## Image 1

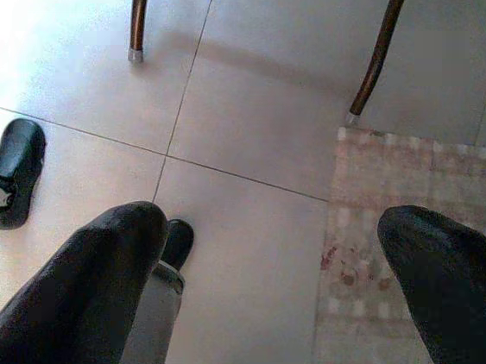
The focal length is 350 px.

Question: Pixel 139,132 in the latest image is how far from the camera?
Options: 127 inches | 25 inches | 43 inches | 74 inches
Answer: 25 inches

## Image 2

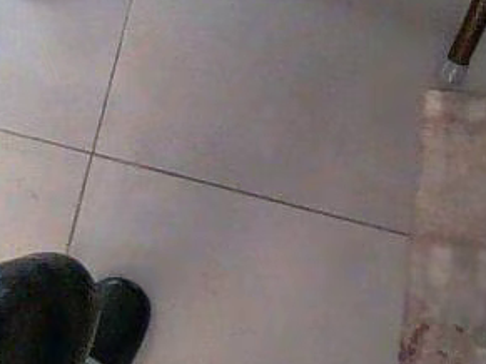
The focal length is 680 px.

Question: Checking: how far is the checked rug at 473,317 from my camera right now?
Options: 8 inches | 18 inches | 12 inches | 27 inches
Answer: 27 inches

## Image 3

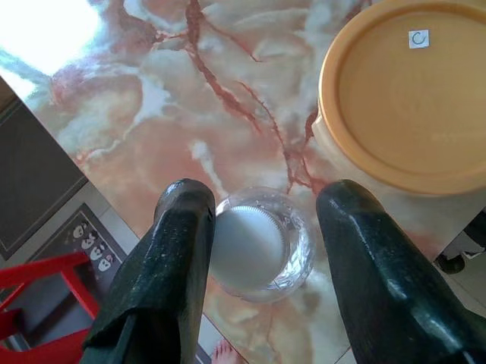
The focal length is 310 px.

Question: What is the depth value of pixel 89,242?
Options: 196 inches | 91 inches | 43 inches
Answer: 43 inches

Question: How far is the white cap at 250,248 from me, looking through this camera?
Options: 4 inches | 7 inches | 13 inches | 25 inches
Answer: 4 inches

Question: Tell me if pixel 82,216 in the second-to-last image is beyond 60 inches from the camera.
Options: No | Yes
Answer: No

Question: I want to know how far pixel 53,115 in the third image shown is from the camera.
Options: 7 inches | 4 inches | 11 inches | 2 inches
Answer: 11 inches

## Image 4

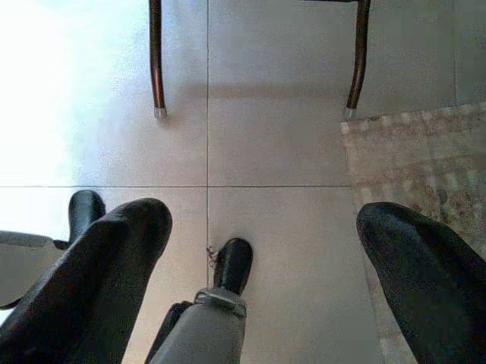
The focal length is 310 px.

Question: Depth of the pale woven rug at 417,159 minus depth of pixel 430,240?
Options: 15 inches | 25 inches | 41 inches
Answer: 25 inches

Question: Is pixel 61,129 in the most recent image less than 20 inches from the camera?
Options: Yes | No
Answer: No

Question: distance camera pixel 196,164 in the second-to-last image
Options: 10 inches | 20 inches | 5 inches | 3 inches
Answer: 10 inches

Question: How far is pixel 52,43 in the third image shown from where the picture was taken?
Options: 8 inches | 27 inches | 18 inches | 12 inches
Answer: 12 inches

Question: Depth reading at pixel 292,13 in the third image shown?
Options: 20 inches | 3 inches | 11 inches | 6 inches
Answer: 11 inches

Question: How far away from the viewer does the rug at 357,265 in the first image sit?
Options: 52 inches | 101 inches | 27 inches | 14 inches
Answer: 27 inches

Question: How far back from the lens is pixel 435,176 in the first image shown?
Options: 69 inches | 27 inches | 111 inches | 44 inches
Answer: 27 inches

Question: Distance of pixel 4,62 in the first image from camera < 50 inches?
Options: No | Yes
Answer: Yes

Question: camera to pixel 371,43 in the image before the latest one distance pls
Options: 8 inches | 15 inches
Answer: 8 inches

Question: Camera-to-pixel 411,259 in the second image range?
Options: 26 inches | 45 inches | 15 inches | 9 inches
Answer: 26 inches

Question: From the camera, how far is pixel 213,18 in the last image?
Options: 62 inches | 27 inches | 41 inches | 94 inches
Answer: 27 inches

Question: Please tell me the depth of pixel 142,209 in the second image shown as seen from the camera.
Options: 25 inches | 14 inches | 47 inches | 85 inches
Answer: 25 inches

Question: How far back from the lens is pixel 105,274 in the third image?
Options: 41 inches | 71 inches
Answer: 41 inches

